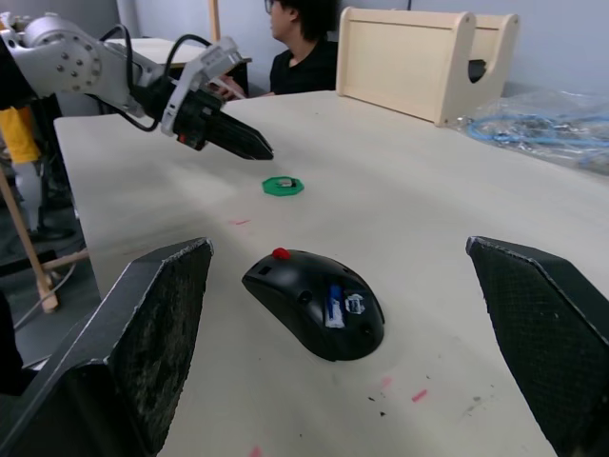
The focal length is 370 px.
- What's the distance between the spot at pixel (548, 352) and the battery at (332, 305)? (Unit: mm)
- 166 millimeters
- How far off is the battery at (332, 305) from whoever took this picture? (Unit: mm)
- 231 millimeters
- Need depth of the spot at pixel (359, 268) from the camera. (Unit: mm)
- 299 millimeters
- Please tell me whether the spot at pixel (147, 61) or the spot at pixel (548, 352) is farther from the camera.
- the spot at pixel (147, 61)
- Estimate depth: the spot at pixel (289, 199). (Unit: mm)
- 404 millimeters
